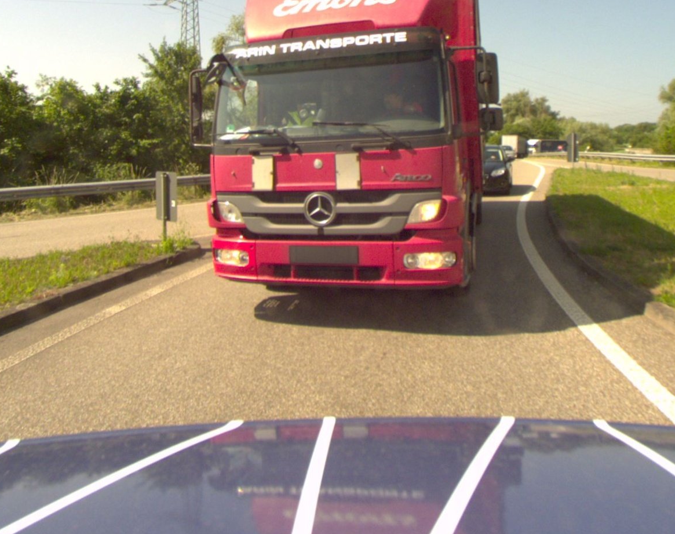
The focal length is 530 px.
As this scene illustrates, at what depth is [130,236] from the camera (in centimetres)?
1068

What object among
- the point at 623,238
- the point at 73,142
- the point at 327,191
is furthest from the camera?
the point at 73,142

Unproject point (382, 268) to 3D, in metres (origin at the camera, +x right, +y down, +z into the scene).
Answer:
(0.35, 0.00, 4.17)

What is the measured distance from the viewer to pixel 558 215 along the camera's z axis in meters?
10.4

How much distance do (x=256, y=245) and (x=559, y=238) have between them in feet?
18.6

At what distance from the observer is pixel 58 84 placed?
777 inches

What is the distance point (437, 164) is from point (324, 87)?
2.00 metres

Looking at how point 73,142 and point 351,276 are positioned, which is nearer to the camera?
point 351,276

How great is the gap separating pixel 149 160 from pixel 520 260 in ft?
65.1

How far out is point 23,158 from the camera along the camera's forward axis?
1911 centimetres

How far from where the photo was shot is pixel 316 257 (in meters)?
4.53

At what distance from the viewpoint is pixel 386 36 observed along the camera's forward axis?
4164 millimetres

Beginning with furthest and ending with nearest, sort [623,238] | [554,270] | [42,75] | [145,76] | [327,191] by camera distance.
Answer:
1. [145,76]
2. [42,75]
3. [623,238]
4. [554,270]
5. [327,191]

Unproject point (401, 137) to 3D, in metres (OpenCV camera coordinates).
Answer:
(0.52, -1.04, 4.16)

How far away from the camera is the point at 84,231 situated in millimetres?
11390

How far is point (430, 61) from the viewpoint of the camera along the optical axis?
397cm

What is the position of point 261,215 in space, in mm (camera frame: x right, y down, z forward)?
(-631, -429, 4376)

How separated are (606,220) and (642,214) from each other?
984 millimetres

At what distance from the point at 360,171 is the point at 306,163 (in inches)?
17.7

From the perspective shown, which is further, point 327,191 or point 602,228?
point 602,228

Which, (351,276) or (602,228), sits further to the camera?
(602,228)

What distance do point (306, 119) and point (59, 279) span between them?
3380mm

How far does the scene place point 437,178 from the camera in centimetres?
399
